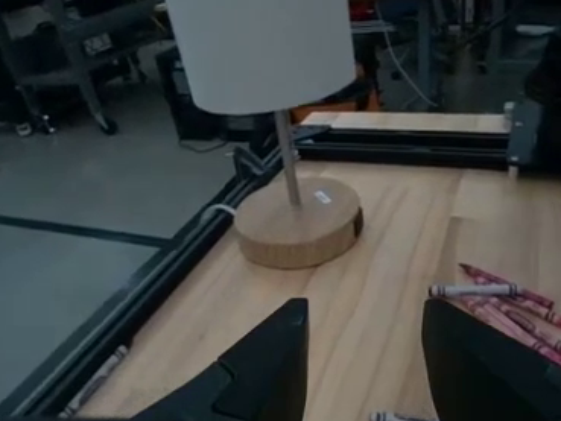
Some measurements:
[INFO] the silvery-grey paper-wrapped crayon at <385, 418> alignment move from the gripper axis: right by 31 millimetres and down by 180 millimetres
[INFO] the silvery-grey paper-wrapped crayon at <385, 418> camera depth: 344 millimetres
